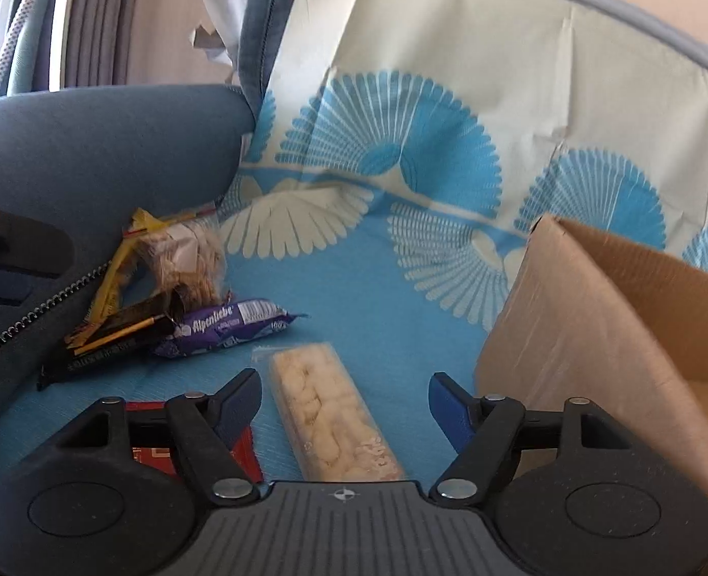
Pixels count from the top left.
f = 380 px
Which one's nearer, the cardboard box near (620, 334) or the blue cloth near (375, 314)? Reply in plain English.
Answer:
Measured from the camera, the closer of the cardboard box near (620, 334) and the blue cloth near (375, 314) is the cardboard box.
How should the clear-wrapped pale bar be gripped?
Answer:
Gently, by its sides
What's the camera depth reading for the spot at (40, 360)? Reply in plain English.
Answer:
Looking through the camera, the spot at (40, 360) is about 7.5 inches away.
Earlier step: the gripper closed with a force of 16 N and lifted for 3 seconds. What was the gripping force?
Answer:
16 N
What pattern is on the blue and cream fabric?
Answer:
Fan-like, scalloped shapes
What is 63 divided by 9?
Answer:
63 divided by 9 is 7.
What distance is the spot at (91, 437) from the camera at? Reply in plain English.
Answer:
The spot at (91, 437) sits 2.7 inches from the camera.
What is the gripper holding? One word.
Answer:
Nothing
